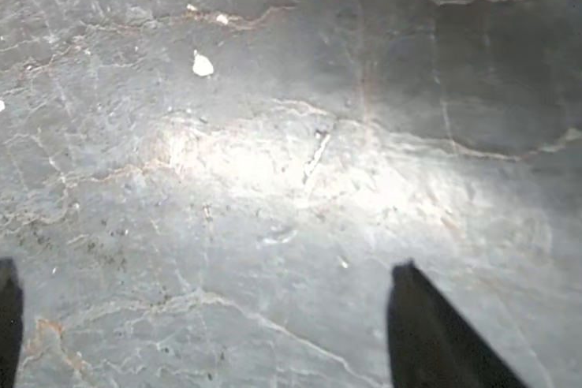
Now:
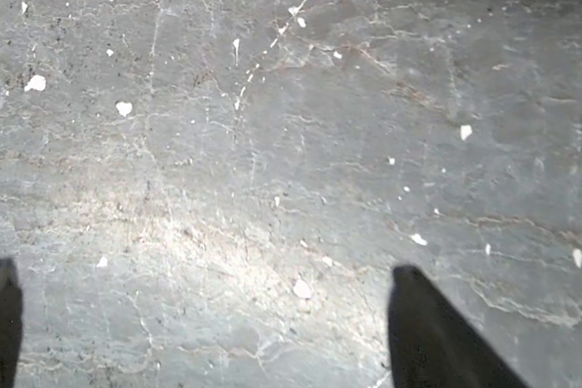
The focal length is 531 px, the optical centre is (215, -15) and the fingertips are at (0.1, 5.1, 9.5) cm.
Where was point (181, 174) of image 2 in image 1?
out of view
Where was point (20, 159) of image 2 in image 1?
out of view
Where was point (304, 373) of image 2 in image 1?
[228, 169]
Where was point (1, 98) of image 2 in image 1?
out of view
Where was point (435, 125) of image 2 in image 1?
out of view
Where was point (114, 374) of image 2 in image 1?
[39, 228]
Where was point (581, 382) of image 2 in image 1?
out of view
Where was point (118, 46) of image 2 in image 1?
out of view
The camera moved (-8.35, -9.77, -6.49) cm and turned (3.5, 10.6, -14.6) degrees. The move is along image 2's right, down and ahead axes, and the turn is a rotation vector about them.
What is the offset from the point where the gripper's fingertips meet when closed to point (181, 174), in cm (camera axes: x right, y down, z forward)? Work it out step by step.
Match in image 1: out of view, so can't triangulate
Depth by eye ~ 25.6 cm
Right of the camera ~ -1.6 cm
Down from the camera ~ 8.5 cm
Offset = (right, down, depth) - fingertips = (-1.6, 8.5, 25.6) - (0.1, 5.1, 9.5) = (-1.7, 3.4, 16.1) cm
If I closed now, would that point be between the fingertips? no
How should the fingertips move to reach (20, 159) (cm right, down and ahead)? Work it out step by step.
Match in image 1: out of view, so can't triangulate
Depth by eye ~ 27.8 cm
Right of the camera ~ -10.2 cm
Down from the camera ~ 8.5 cm
Offset = (right, down, depth) - fingertips = (-10.2, 8.5, 27.8) - (0.1, 5.1, 9.5) = (-10.3, 3.4, 18.3) cm
If I closed now, would that point be between the fingertips? no
